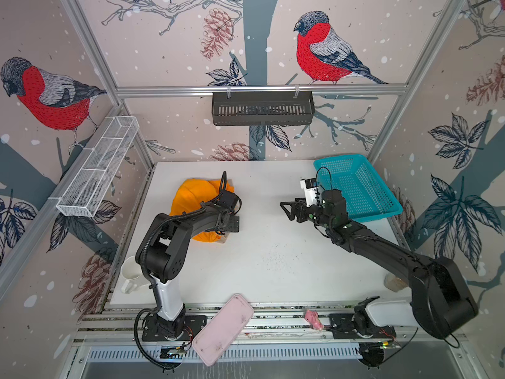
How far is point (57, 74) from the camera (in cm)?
68.7
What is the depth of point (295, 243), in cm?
93.7
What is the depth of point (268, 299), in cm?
80.5
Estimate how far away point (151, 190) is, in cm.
113.0
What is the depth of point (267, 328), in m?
0.756
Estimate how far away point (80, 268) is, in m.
0.774
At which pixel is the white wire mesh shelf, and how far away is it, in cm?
(82, 197), 70.4 cm
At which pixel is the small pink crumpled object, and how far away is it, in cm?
(313, 317), 72.9 cm
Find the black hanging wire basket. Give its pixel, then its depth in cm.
(296, 107), 95.2 cm
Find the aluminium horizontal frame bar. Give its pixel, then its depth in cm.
(122, 91), 93.8 cm
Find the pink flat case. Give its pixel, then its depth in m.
(212, 343), 0.685 m
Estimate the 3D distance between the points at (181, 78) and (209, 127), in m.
0.252
